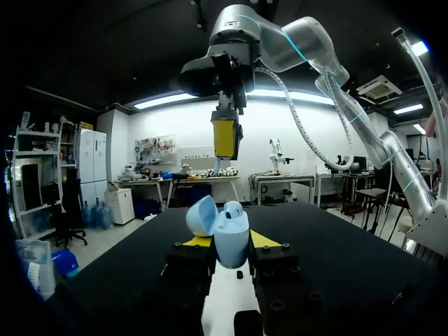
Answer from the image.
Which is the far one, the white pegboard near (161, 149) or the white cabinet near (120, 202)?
the white pegboard
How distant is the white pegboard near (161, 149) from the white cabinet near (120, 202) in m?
approximately 1.536 meters
